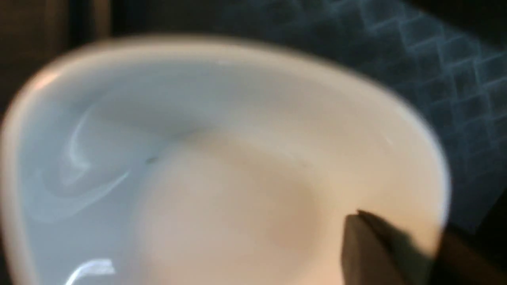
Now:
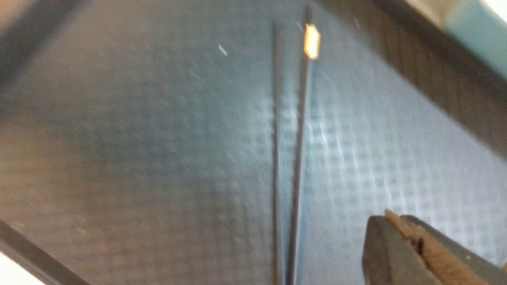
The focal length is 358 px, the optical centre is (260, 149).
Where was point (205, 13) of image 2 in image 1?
out of view
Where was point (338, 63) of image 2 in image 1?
out of view
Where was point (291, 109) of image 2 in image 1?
out of view
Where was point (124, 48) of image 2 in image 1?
out of view
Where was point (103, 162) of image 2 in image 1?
out of view
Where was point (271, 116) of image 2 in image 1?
out of view
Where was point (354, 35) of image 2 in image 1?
out of view
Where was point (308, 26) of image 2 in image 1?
out of view
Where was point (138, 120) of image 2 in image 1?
out of view
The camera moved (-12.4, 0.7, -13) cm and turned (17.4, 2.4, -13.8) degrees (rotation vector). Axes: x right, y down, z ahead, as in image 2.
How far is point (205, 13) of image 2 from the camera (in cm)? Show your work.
In image 1: out of view, so can't triangulate
Estimated depth ≈ 26.8 cm
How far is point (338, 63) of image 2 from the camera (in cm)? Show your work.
In image 1: out of view, so can't triangulate
Estimated depth ≈ 26.5 cm
